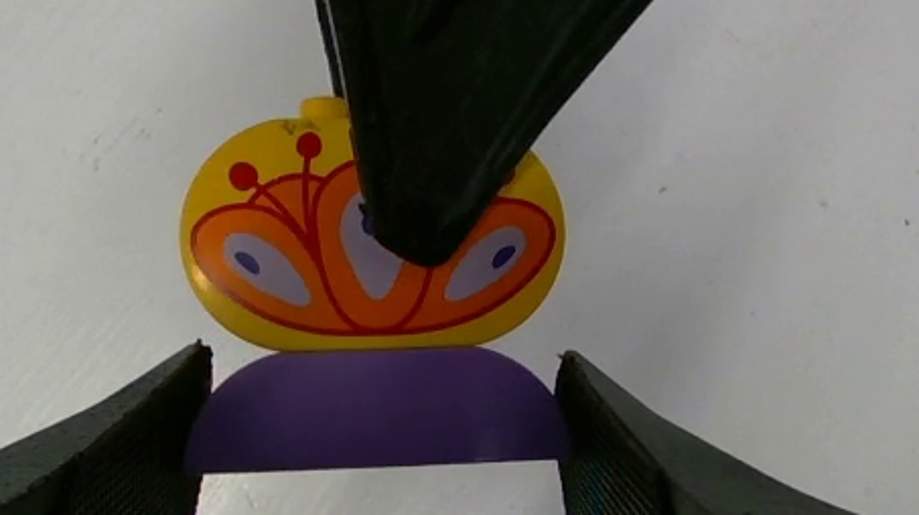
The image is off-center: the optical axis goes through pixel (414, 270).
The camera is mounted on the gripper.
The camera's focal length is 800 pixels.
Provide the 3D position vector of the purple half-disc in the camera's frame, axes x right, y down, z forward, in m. 0.006, 0.022, 0.128
